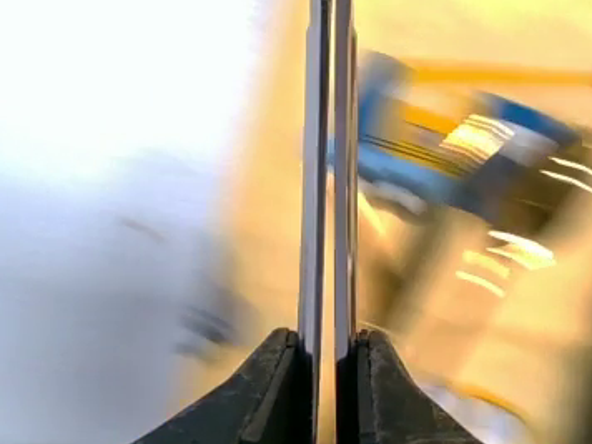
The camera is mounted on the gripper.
(1) Let me know the depth of the spot at pixel (x=283, y=190). Answer in millimetres.
Solution: 273
(2) camera to the spot at pixel (x=52, y=118) distance pls
Answer in millimetres.
Solution: 256
(3) Not the pixel distance, the real one: how far is the spot at pixel (x=77, y=253) from the spot at pixel (x=52, y=118)? Answer in millimetres.
Solution: 52
(4) If I'm looking through this camera, how far away is the spot at pixel (x=132, y=423)? Answer in millimetres.
Solution: 279
(5) Can you tell how far the spot at pixel (x=82, y=90) is from the camera? Answer in millimetres.
Solution: 256
(6) Does the spot at pixel (x=49, y=192) fall at a range of less than 400 millimetres from the camera?
Solution: yes
(7) What distance separates the spot at pixel (x=77, y=253) from the camera? Answer in millimetres.
Solution: 265
